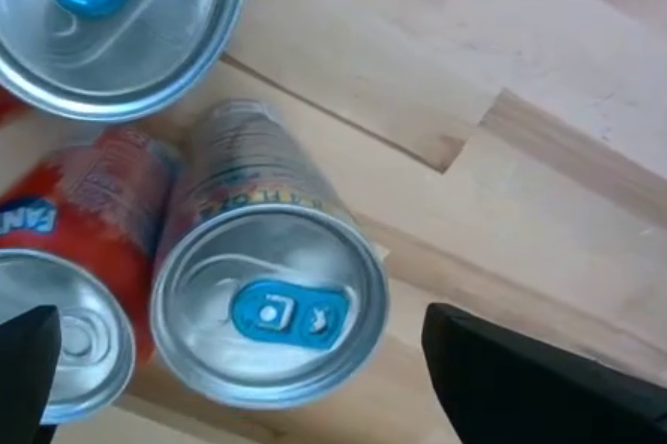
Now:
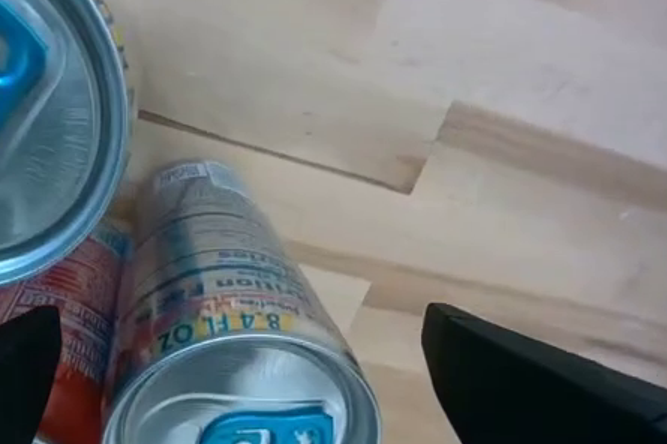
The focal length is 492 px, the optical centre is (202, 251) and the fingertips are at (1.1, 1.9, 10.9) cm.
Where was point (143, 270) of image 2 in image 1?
[199, 170]
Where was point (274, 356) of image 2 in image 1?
[310, 235]
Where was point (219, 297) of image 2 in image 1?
[274, 181]
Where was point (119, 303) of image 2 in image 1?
[170, 203]
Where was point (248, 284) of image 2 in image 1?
[297, 179]
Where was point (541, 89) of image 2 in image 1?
[593, 95]
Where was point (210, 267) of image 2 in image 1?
[266, 164]
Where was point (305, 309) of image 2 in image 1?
[341, 209]
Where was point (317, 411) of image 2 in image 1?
[337, 292]
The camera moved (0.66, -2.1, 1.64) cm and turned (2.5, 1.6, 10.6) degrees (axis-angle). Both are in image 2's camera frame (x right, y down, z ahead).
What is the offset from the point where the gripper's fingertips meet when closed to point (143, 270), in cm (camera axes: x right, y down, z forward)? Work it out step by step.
Same point in image 1: (199, 170)
Lens distortion: small
Corrected for the turn = (199, 170) rotated by (-2.5, -1.6, -10.6) degrees = (173, 195)
Shift in y = 195 - 270 = -75 px
Pixels from centre = 195 - 251 = -56 px
Depth = (focal length * move down - pixels from centre * move ahead) / shift = (492 * (-2.1) - (-56) * 1.64) / (-75) = (-1033.2 - (-91.84)) / (-75) = -941.36 / (-75) = 12.6 cm
Right of the camera = (x - centre x) * depth / focal length = (143 - 202) * 12.6 / 492 = -1.5 cm
Down from the camera = (y - centre y) * depth / focal length = (270 - 251) * 12.6 / 492 = 0.5 cm
Offset = (right, down, depth) - fingertips = (-1.5, 0.5, 12.6) - (1.1, 1.9, 10.9) = (-2.6, -1.4, 1.7) cm
Would closing now pinch that exact spot? no
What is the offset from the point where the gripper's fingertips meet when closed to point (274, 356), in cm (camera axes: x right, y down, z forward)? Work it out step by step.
Same point in image 1: (310, 235)
Lens distortion: small
Corrected for the turn = (310, 235) rotated by (-2.5, -1.6, -10.6) degrees = (293, 238)
Shift in y = 238 - 356 = -118 px
Pixels from centre = 238 - 251 = -13 px
Depth = (focal length * move down - pixels from centre * move ahead) / shift = (492 * (-2.1) - (-13) * 1.64) / (-118) = (-1033.2 - (-21.32)) / (-118) = -1011.88 / (-118) = 8.6 cm
Right of the camera = (x - centre x) * depth / focal length = (274 - 202) * 8.6 / 492 = 1.3 cm
Down from the camera = (y - centre y) * depth / focal length = (356 - 251) * 8.6 / 492 = 1.8 cm
Offset = (right, down, depth) - fingertips = (1.3, 1.8, 8.6) - (1.1, 1.9, 10.9) = (0.2, -0.1, -2.3) cm
Would closing now pinch that exact spot? yes
